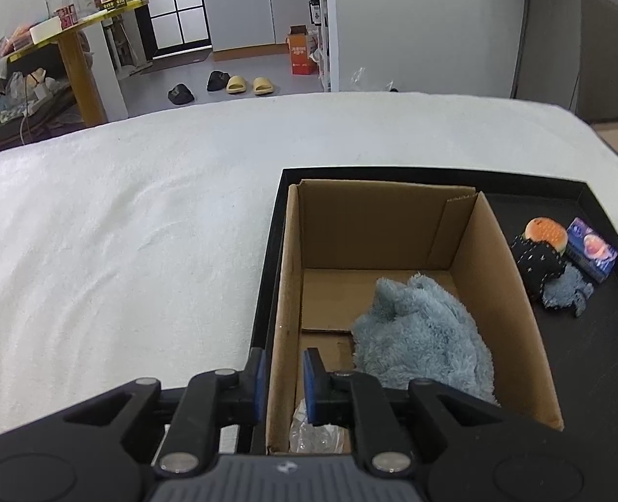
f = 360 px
which one closer to camera, the open cardboard box at <504, 277> or the plush burger at <545, 233>? Reply in plain English.
=> Pretty sure it's the open cardboard box.
Could you estimate how far the blue tissue packet at <591, 250> is from the camera in meters? Reply in plain English.
=> It's 0.304 meters away.
Tell me the distance from the camera to the yellow table at <76, 76>. [meters] Reply in plain English.
=> It's about 0.855 meters away.
How far away from the viewer does the black dotted sock at <538, 262> sit in meters? Reply in plain English.
=> I'd say 0.291 meters.
What depth does the camera see the white bedspread at <95, 248> at in meters? Reply in plain English.
=> About 0.381 meters.
If I'm looking through this camera, how far away is the small blue-grey cloth at <565, 292> in meters? Reply in plain English.
=> Around 0.277 meters.
